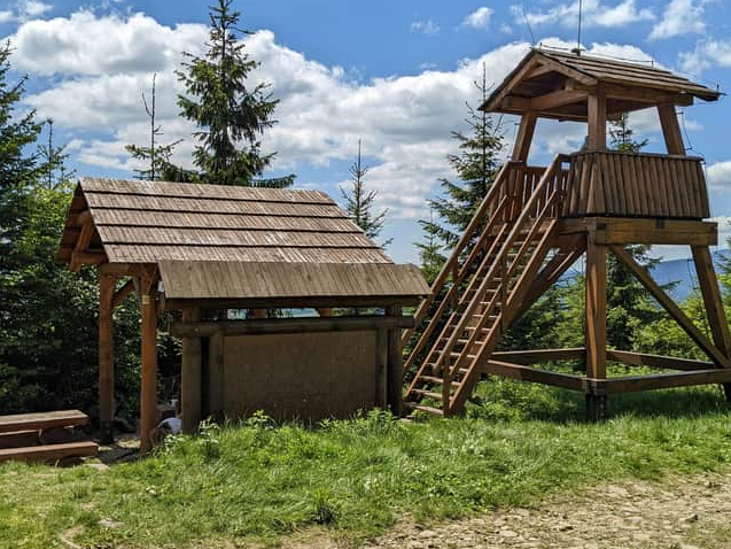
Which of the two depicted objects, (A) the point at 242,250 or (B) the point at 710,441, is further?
(A) the point at 242,250

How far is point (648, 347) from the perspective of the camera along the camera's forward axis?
1922 centimetres

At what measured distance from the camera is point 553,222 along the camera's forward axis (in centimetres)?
1202

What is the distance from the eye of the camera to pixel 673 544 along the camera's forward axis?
6313 mm

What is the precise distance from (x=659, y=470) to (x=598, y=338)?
3.40 metres

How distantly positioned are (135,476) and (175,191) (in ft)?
19.5

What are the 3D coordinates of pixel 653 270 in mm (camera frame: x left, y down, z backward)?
(-7489, -101, -20666)

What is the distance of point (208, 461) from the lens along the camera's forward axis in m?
7.75

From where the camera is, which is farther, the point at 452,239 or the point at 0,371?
the point at 452,239

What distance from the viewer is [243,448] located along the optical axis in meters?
8.00

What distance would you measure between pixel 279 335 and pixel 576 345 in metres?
12.5

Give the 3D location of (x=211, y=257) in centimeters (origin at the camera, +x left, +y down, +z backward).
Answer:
(213, -23, -1064)

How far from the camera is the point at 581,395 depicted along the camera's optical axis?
1401 cm

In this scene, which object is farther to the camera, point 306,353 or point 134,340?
point 134,340

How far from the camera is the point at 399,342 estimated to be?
11275 millimetres

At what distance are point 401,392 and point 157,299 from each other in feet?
12.0

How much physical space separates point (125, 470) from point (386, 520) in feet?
9.56

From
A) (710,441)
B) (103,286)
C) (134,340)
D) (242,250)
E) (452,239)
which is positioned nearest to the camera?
(710,441)

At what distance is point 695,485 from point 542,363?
757 centimetres

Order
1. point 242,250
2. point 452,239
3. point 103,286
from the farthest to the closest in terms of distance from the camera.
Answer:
point 452,239
point 103,286
point 242,250

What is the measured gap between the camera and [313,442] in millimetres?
8171

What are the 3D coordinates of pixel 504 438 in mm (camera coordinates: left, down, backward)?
(-1580, 1869, -8937)

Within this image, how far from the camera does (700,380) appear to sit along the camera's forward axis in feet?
40.8
